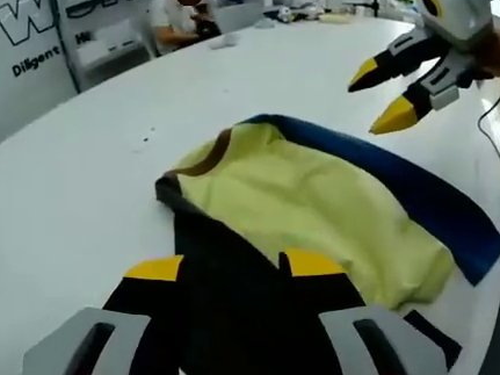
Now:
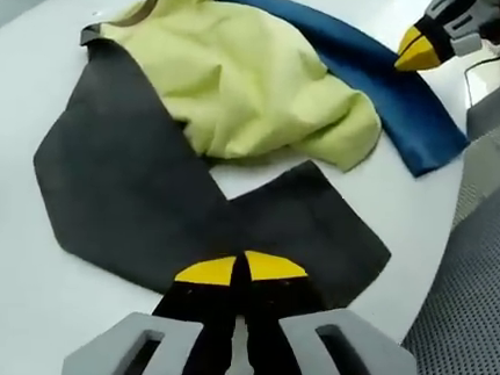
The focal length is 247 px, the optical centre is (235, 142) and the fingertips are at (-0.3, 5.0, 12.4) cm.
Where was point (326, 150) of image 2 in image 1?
[422, 295]
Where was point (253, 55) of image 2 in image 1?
[352, 218]
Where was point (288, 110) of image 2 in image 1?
[397, 278]
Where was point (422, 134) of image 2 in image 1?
[476, 248]
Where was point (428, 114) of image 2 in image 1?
[479, 230]
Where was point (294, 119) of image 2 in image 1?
[401, 284]
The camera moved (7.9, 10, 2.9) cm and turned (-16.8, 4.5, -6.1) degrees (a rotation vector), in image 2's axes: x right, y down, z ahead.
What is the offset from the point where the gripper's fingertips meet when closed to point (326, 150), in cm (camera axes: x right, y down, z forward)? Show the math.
Match in image 1: (422, 295)
Lens distortion: too large to triangulate
Depth by eye: about 15.8 cm
Right of the camera: about 6.1 cm
Down from the camera: about 0.5 cm
Offset = (right, down, depth) - fingertips = (6.1, 0.5, 15.8) - (-0.3, 5.0, 12.4) = (6.4, -4.5, 3.4) cm
Between the fingers? no
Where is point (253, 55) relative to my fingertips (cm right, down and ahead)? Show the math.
Match in image 1: (352, 218)
Lens distortion: too large to triangulate
Depth by eye: about 19.3 cm
Right of the camera: about 1.5 cm
Down from the camera: about -7.1 cm
Offset = (right, down, depth) - fingertips = (1.5, -7.1, 19.3) - (-0.3, 5.0, 12.4) = (1.8, -12.1, 6.9) cm
Between the fingers? no
